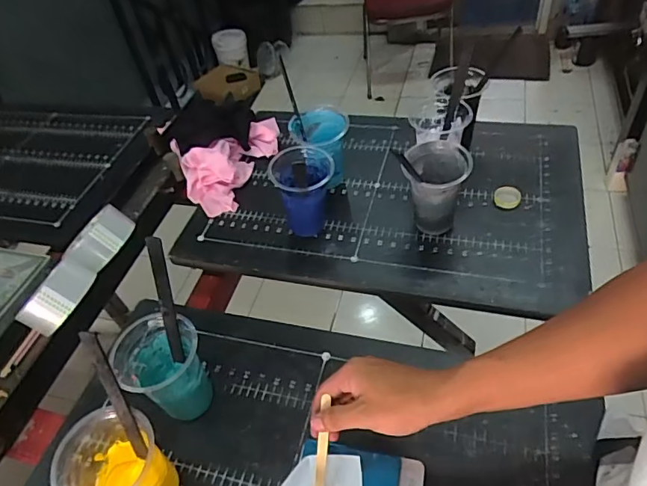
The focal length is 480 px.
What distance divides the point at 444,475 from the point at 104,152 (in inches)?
33.37

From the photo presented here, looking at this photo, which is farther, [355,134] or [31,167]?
[31,167]

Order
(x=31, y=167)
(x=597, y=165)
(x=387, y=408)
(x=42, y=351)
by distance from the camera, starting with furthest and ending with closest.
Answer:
(x=597, y=165) → (x=31, y=167) → (x=42, y=351) → (x=387, y=408)

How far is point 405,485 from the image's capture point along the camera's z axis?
473 millimetres

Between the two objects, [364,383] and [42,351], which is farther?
[42,351]

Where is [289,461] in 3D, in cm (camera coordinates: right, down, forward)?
(-3.6, 23.2, 51.0)

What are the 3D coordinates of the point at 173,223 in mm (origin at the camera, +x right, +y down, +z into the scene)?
(-342, -43, 1095)

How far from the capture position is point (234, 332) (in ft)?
2.03

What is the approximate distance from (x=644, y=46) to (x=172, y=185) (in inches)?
55.18

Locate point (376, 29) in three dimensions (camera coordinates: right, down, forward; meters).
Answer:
(0.258, -1.030, 2.318)

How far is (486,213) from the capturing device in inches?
27.55

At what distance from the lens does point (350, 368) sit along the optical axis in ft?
1.47

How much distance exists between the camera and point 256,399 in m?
0.56

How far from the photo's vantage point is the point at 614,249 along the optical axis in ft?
5.17

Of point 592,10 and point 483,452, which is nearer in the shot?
point 483,452

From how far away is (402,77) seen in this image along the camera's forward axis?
89.54 inches

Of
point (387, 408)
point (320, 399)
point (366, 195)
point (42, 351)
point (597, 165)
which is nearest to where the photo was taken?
point (387, 408)

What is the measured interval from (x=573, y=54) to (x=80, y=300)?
2059 mm

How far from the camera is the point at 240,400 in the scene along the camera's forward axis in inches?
22.20

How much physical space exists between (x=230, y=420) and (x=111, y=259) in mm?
298

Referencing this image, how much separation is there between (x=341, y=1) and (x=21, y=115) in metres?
2.05

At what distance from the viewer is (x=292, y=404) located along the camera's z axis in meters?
0.55

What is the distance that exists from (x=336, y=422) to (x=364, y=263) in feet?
0.90
